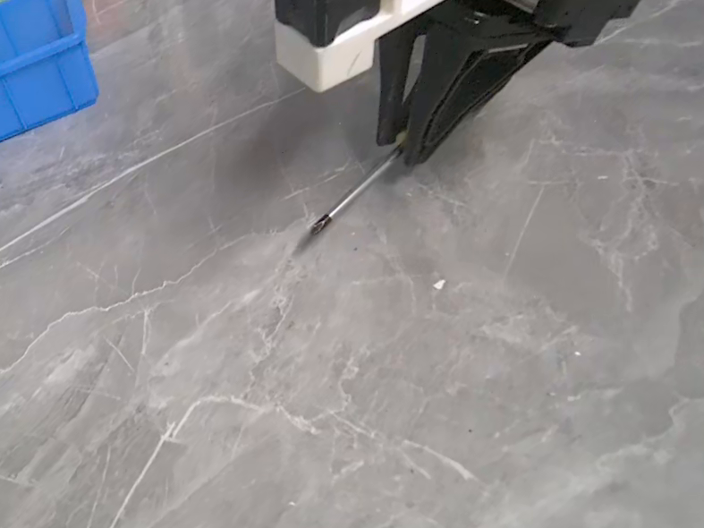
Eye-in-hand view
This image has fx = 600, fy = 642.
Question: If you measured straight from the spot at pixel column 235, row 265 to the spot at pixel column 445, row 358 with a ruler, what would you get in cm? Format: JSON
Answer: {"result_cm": 12.3}

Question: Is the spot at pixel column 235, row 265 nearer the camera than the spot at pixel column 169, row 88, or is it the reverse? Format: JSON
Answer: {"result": "spot at pixel column 235, row 265"}

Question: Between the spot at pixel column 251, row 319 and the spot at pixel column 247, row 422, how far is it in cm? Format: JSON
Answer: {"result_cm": 6.0}

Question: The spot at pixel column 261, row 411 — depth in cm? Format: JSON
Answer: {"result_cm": 28.9}

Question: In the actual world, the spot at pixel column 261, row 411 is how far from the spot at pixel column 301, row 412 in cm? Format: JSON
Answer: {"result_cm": 1.8}

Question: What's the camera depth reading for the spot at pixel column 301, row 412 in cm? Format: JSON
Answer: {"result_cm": 28.9}

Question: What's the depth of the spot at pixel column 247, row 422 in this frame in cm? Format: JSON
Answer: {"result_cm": 28.5}

